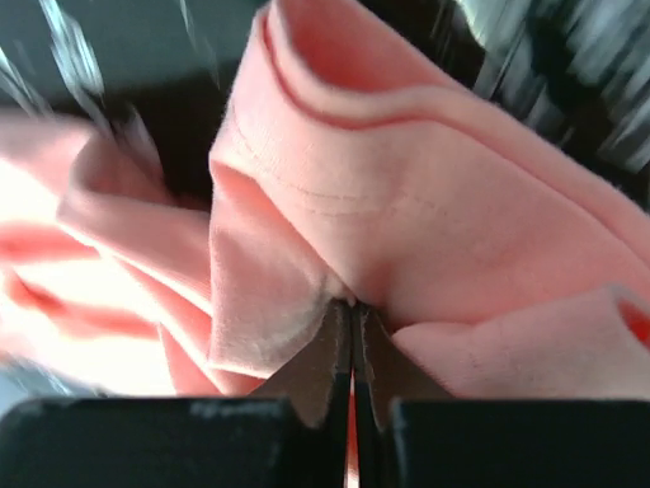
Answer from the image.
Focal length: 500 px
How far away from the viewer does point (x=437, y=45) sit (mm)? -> about 85 millimetres
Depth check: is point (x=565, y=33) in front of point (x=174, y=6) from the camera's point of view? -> yes
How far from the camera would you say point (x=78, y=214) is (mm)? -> about 148 millimetres
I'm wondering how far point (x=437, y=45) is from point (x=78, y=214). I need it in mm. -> about 114 millimetres
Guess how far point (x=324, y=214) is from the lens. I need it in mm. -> about 102 millimetres
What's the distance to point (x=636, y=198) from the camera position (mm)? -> about 84 millimetres
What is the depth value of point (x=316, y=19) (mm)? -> about 87 millimetres
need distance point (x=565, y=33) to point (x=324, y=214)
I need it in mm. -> about 53 millimetres
